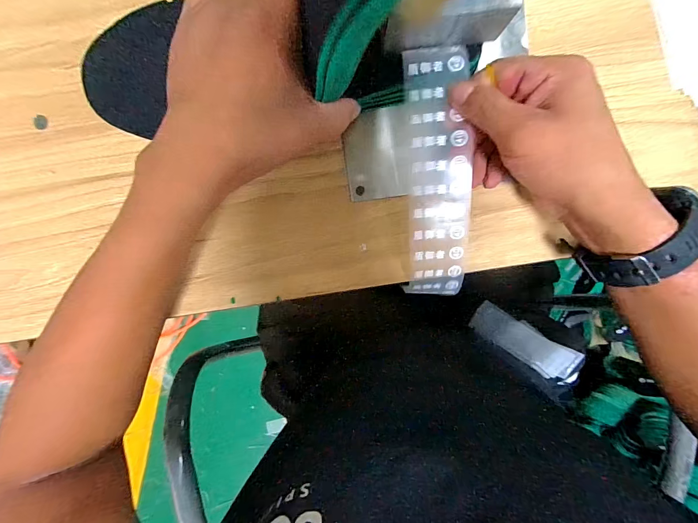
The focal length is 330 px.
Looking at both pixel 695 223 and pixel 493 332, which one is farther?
pixel 493 332

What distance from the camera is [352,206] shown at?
25.4cm

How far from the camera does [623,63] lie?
0.800 feet

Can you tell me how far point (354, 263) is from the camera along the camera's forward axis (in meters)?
0.26

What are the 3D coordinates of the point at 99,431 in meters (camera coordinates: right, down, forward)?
(-0.167, 0.115, 0.223)

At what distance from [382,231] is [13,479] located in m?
0.28

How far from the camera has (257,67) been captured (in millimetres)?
160

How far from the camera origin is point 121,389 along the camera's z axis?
0.720 ft

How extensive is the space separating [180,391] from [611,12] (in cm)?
52.0

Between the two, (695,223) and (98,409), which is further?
(98,409)

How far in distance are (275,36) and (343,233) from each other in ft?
0.44

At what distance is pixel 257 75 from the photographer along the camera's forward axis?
16.1 centimetres

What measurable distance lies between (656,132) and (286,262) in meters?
0.29

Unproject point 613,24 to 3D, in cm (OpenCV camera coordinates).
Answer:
(19.1, -17.1, 23.9)

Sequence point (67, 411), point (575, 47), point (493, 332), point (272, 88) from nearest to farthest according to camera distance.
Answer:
point (272, 88), point (67, 411), point (575, 47), point (493, 332)

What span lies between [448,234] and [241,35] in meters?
0.17

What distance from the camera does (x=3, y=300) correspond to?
0.890 feet

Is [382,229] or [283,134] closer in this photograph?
[283,134]

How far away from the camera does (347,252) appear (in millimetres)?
259

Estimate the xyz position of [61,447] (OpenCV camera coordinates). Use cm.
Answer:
(-18.2, 11.8, 21.0)

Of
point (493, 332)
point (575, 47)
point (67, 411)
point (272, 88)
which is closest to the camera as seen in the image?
point (272, 88)

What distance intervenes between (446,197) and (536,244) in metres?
0.09

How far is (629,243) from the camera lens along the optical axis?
18.3cm
